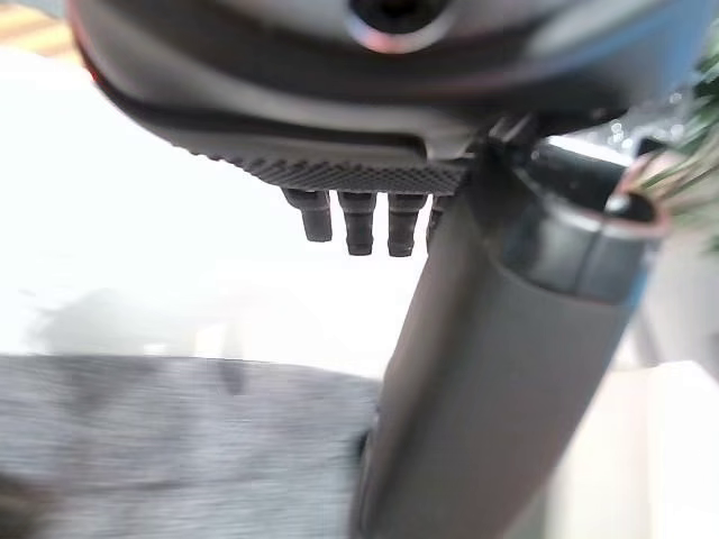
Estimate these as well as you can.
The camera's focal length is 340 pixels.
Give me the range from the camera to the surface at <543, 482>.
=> 70 millimeters
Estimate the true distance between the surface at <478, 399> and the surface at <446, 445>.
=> 13 millimeters
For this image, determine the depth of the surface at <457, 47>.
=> 41 millimeters
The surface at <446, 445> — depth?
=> 68 millimeters
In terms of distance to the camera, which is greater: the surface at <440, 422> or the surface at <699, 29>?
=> the surface at <440, 422>
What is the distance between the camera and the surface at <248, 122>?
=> 52 millimeters
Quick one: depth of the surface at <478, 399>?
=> 62 millimeters
